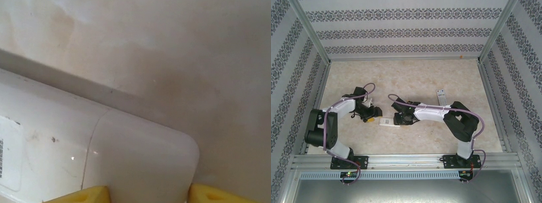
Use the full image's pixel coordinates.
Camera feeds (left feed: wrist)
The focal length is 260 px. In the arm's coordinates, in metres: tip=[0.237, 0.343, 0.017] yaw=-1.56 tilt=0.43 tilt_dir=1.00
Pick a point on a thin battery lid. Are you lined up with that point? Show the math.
Thin battery lid: pixel (146, 155)
Going straight down, the gripper lands at: (147, 196)
Offset right in the image ≈ 0.001 m
Offset up in the image ≈ 0.019 m
Image right, in the arm's axes = (cos(yaw), sin(yaw)) = (cos(-1.56), sin(-1.56)) = (0.011, -1.000)
Image up, in the arm's axes = (-sin(yaw), cos(yaw)) = (1.000, 0.011)
Move = offset right × image right + offset up × image up = 0.001 × (0.011, -1.000) + 0.019 × (1.000, 0.011) = (0.019, -0.001) m
Goal = tip + move = (0.237, 0.343) + (0.019, -0.001) = (0.256, 0.342) m
Length of the move = √(0.019² + (-0.001)²) = 0.019 m
Lined up (within 0.02 m)? 0.019 < 0.02, so yes
